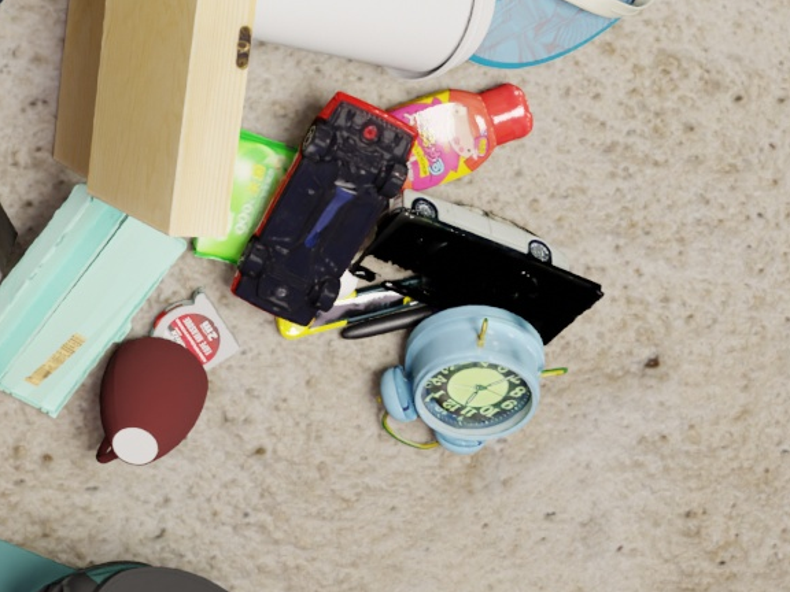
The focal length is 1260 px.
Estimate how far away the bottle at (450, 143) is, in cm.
102.8
